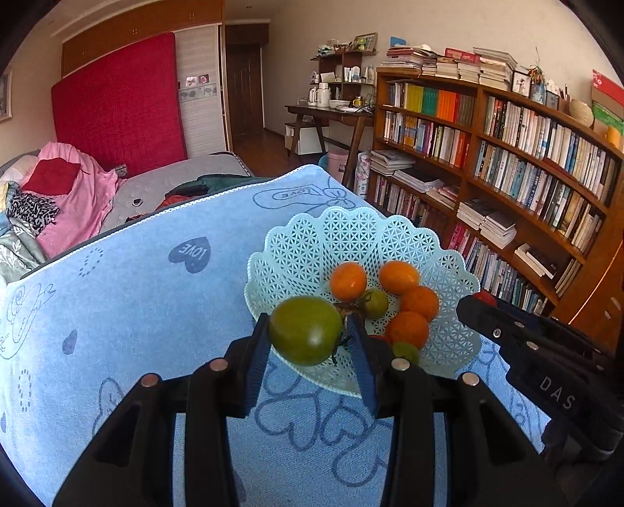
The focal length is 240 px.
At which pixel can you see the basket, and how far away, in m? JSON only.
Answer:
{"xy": [351, 234], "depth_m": 0.279}

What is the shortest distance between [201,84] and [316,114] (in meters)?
1.84

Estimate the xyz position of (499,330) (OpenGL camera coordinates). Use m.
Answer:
(0.103, -0.039, -0.096)

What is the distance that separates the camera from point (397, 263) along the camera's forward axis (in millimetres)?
238

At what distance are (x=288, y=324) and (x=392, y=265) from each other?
0.557ft

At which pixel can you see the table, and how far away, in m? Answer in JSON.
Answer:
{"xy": [137, 293], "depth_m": 0.241}

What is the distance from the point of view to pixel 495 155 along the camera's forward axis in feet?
2.84

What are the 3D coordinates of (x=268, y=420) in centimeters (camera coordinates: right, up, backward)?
(-3.2, -12.7, -15.4)

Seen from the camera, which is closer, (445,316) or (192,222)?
(445,316)

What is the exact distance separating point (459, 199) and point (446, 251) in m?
1.17

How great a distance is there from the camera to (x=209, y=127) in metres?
2.65

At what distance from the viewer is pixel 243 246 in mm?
303

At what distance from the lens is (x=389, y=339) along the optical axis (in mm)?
185

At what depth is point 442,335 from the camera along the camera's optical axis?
189 mm

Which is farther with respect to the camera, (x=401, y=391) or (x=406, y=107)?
(x=406, y=107)

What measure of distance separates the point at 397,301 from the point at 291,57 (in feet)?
13.14

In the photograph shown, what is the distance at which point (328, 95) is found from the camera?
6.067ft

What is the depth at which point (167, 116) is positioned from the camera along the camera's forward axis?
2.05 metres

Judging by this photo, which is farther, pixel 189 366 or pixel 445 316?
pixel 445 316
